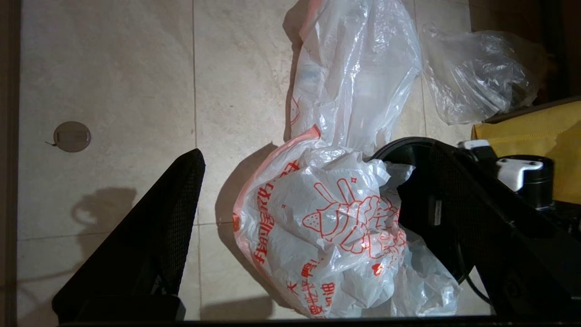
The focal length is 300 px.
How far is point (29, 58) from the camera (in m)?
0.54
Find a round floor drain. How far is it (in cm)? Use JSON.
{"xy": [71, 135], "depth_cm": 54.6}
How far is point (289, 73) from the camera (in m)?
0.70
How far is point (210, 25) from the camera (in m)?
0.65
